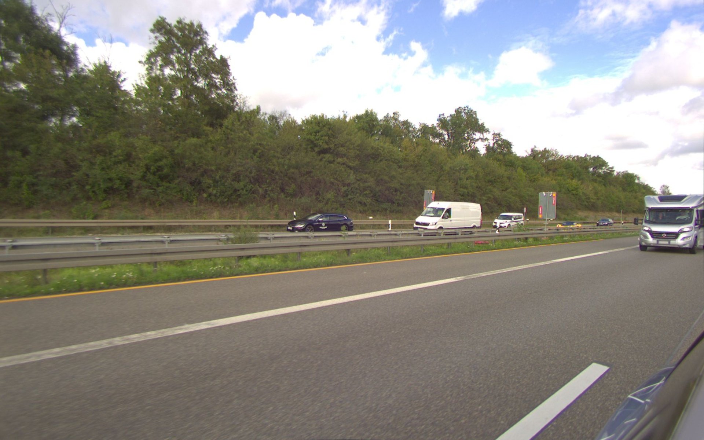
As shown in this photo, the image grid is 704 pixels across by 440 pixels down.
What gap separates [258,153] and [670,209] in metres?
26.1

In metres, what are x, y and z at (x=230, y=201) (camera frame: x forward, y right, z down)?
(26.64, -8.55, -1.00)

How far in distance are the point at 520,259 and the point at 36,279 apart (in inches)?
537

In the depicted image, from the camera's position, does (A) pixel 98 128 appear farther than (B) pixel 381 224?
No

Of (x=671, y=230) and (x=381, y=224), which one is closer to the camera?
(x=671, y=230)

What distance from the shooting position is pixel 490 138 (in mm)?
76995

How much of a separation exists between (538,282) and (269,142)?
2462cm

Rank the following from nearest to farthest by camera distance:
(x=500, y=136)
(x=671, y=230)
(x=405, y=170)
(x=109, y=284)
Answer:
(x=109, y=284) < (x=671, y=230) < (x=405, y=170) < (x=500, y=136)

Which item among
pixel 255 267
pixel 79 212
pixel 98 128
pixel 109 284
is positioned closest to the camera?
pixel 109 284

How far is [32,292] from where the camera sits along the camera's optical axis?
265 inches

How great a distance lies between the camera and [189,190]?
24583mm

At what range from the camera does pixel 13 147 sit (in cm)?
2203

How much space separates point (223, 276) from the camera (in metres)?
8.81

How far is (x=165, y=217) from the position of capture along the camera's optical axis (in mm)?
21158

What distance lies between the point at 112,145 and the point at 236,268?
61.1 ft

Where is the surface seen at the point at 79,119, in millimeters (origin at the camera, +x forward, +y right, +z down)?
(22381, -16476, -5707)

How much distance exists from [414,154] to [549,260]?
34.2 m

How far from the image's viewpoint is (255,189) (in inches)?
1129

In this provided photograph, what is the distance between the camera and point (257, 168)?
94.3 feet

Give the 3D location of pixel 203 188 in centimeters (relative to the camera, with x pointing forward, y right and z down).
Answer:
(2609, -1032, -188)

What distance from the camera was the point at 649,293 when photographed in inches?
284

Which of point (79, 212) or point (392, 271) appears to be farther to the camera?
point (79, 212)

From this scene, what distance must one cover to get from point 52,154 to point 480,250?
77.3ft
